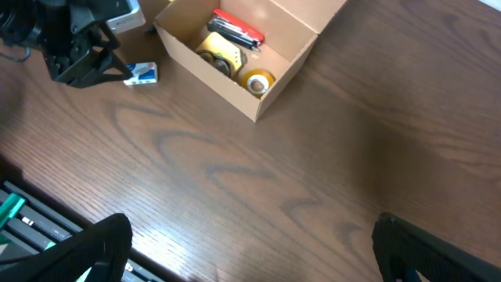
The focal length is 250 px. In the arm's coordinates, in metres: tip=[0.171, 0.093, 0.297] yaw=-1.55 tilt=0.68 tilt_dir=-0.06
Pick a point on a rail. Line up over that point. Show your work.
Rail: at (31, 223)
Where the gripper would land: (236, 212)
Offset right in the image ~ -0.288 m
Offset up in the image ~ -0.017 m
Image right, in the arm's axes = (cos(yaw), sin(yaw)) = (cos(-1.55), sin(-1.55)) = (0.021, -1.000)
Image up, in the arm's axes = (-sin(yaw), cos(yaw)) = (1.000, 0.021)
Move = offset right * image right + offset up * image up = -0.288 * (0.021, -1.000) + (-0.017) * (1.000, 0.021) = (-0.023, 0.288) m
Target = tip + move = (0.171, 0.093) + (-0.023, 0.288) = (0.148, 0.381) m
Distance to move = sqrt((-0.023)**2 + 0.288**2) = 0.289 m
Lined up before moving (within 0.02 m)? 0.289 >= 0.02, so no
